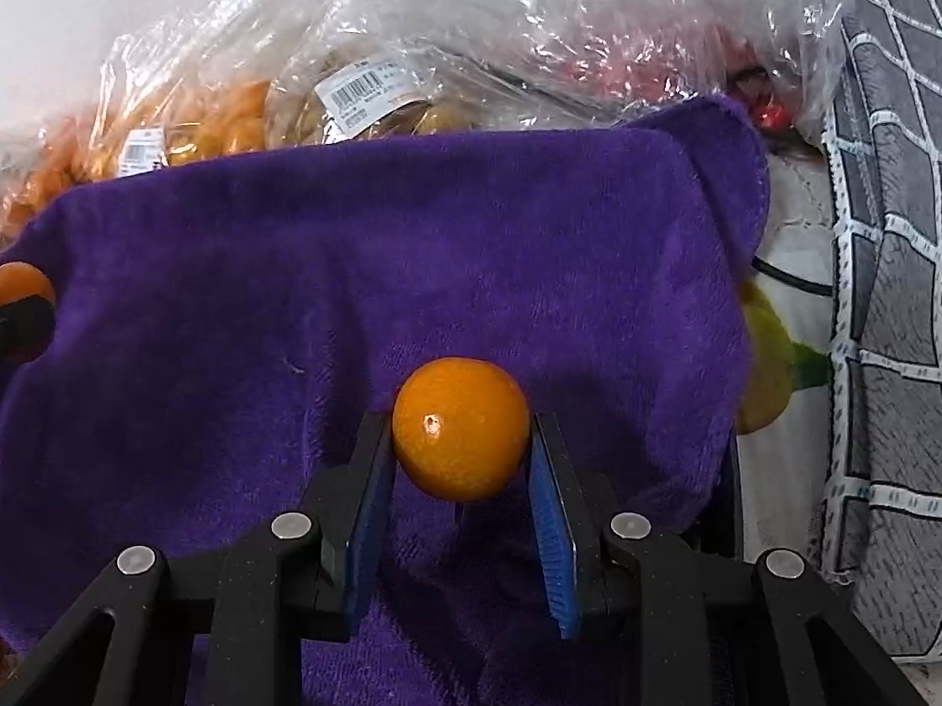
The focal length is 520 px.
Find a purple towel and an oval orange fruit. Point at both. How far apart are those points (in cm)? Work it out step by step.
Purple towel: pixel (247, 302), depth ≈ 19.4 cm
Oval orange fruit: pixel (461, 416), depth ≈ 10.4 cm
Gap in the image plane ≈ 8.7 cm
Depth gap = 19.4 − 10.4 = 9.0 cm
Straight-line distance = √(gap in the image plane² + depth gap²) = √(8.7² + 9.0²) = 12.5 cm
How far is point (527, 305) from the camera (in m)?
0.168
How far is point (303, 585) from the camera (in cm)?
6.7
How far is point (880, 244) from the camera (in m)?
0.123
